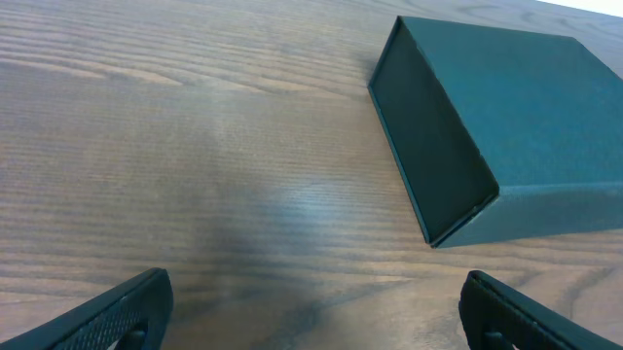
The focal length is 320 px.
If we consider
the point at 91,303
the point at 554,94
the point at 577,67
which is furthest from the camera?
the point at 577,67

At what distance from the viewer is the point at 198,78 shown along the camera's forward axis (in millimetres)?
289

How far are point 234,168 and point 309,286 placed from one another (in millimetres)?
103

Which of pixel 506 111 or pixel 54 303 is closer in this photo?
pixel 54 303

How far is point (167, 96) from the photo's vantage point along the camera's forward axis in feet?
0.881

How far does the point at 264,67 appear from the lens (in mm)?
317

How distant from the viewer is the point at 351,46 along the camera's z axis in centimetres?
37.4

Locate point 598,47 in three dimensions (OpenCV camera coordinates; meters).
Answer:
(0.491, -0.222, 0.541)

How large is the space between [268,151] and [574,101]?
244 mm

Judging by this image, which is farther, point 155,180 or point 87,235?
point 155,180

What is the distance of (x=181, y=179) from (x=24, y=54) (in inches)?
7.18

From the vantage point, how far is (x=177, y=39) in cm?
31.4

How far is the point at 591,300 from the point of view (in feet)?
0.795

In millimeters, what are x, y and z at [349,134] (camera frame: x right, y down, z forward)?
(33, -37, 289)

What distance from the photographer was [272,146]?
0.859 feet

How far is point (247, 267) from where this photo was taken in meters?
0.201

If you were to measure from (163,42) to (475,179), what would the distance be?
303mm

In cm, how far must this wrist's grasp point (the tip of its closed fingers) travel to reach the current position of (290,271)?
11.5

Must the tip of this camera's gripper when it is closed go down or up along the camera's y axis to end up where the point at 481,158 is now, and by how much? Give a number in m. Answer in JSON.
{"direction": "up", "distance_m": 0.043}

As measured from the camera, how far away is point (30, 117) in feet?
0.754

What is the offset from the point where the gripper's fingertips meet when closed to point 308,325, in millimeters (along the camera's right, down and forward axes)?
(-3, 57, 94)

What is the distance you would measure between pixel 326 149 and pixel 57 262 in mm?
198

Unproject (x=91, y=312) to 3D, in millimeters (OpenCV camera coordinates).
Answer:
(-46, 29, 65)

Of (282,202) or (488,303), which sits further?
(282,202)

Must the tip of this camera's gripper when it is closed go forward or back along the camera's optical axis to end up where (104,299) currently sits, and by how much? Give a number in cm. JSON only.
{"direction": "back", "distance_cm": 2.4}

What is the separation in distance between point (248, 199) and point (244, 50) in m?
0.179

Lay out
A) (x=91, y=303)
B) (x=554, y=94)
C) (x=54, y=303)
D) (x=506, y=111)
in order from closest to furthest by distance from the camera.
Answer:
(x=91, y=303) → (x=54, y=303) → (x=506, y=111) → (x=554, y=94)
